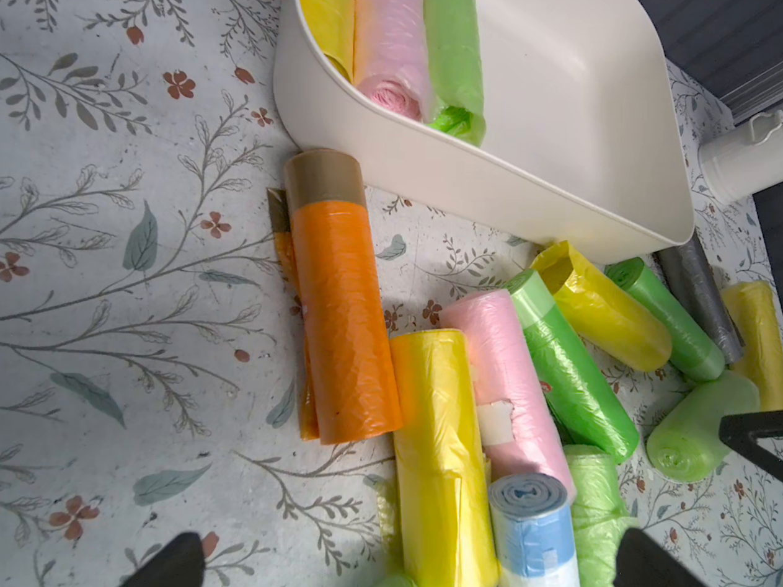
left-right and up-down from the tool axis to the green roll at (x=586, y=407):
0.129 metres to the right and 0.101 metres down.
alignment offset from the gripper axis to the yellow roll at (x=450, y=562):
0.022 metres to the right and 0.107 metres down.
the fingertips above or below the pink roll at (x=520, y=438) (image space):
Below.
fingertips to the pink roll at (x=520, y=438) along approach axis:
0.128 metres.
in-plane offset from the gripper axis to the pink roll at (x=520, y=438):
0.068 metres to the right and 0.085 metres down.
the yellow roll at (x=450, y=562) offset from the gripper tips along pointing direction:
0.070 metres.
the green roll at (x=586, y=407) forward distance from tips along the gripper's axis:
0.175 metres.
